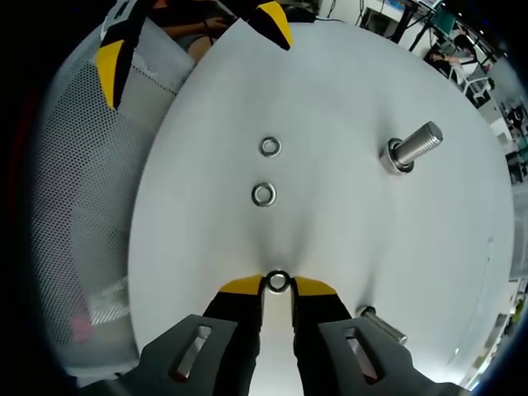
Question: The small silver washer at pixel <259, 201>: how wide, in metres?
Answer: I'd estimate 0.019 m.

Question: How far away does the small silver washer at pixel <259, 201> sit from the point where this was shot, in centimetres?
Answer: 13.5 cm or so.

